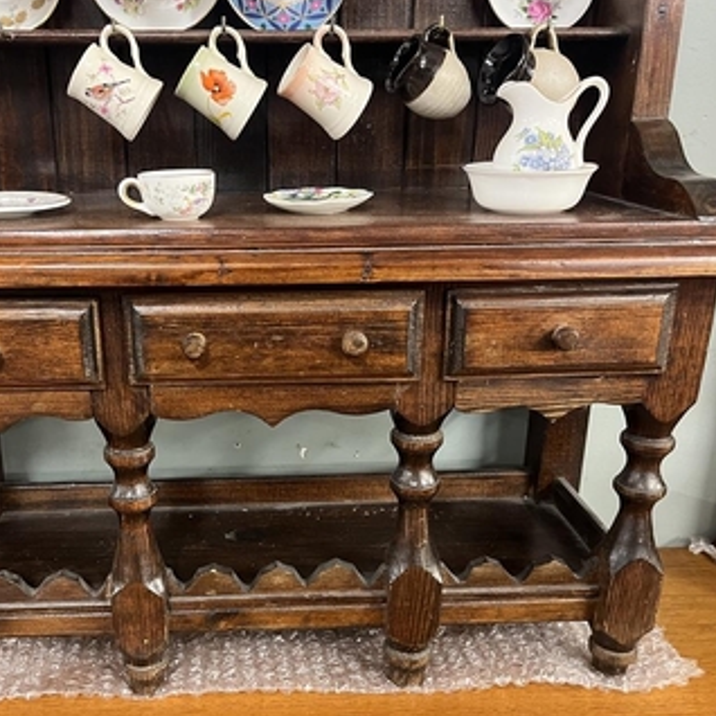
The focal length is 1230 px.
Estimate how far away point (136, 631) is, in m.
0.755
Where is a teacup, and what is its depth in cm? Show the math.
Position in the image: (115, 84)
Opposite edges: (100, 34), (136, 133)
Span in pixels = √((136 − 100)² + (133 − 34)²) = 105 px
Real span ≈ 6.4 cm
Distance = focal length × real span ÷ span in pixels = 1230 × 6.4 ÷ 105 = 75.0 cm
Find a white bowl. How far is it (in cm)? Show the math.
Position in the image: (527, 188)
Opposite edges: (471, 188), (586, 188)
Span in pixels = 586 − 471 = 115 px
Real span ≈ 6.7 cm
Distance = focal length × real span ÷ span in pixels = 1230 × 6.7 ÷ 115 = 71.7 cm
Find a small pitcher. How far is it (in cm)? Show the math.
Position in the image: (546, 127)
Opposite edges: (494, 163), (609, 86)
Span in pixels = √((609 − 494)² + (163 − 86)²) = 138 px
Real span ≈ 8.0 cm
Distance = focal length × real span ÷ span in pixels = 1230 × 8.0 ÷ 138 = 71.3 cm
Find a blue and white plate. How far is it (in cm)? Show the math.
Position in the image: (284, 7)
Opposite edges: (233, 5), (343, 1)
Span in pixels = √((343 − 233)² + (5 − 1)²) = 110 px
Real span ≈ 7.0 cm
Distance = focal length × real span ÷ span in pixels = 1230 × 7.0 ÷ 110 = 78.3 cm
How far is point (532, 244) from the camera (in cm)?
68.0
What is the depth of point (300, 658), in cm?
80.6
